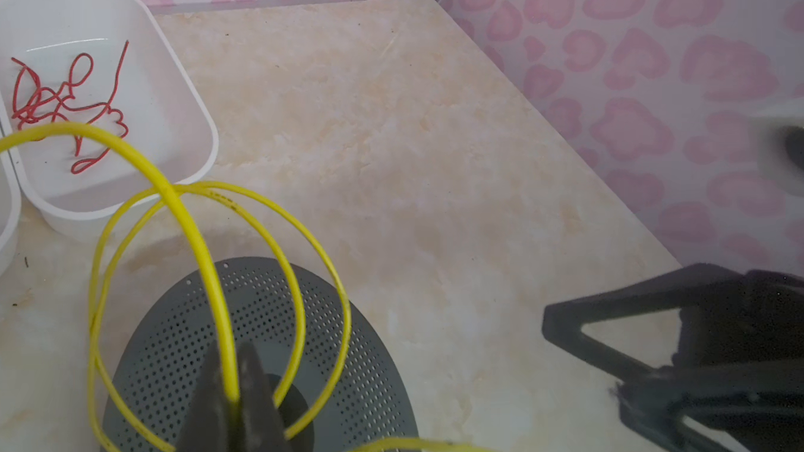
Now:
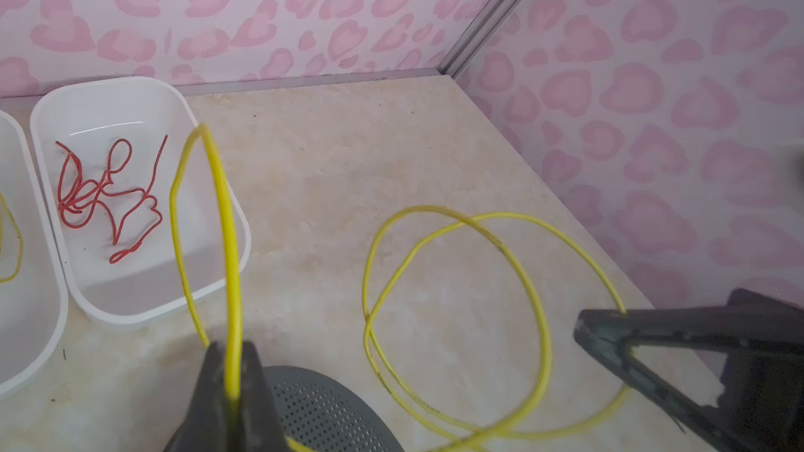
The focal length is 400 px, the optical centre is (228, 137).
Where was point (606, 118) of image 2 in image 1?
[588, 26]
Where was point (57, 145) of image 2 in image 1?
[12, 61]
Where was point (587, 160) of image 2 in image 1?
[568, 73]
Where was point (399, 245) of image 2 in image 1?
[377, 156]
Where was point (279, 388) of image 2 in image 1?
[247, 276]
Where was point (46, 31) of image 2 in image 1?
out of view
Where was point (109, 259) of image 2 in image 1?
[70, 169]
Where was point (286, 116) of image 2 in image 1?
[261, 34]
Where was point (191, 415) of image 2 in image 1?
on the gripper
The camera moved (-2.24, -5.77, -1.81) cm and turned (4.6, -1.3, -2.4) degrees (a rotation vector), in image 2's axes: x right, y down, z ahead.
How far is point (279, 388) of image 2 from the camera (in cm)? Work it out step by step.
Match in image 1: (247, 276)
Lens distortion: small, but non-square pixels can throw off triangulation
Depth ≈ 29.9 cm
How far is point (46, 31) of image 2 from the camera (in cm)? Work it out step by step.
Match in image 1: out of view, so can't triangulate
Depth ≈ 46.0 cm
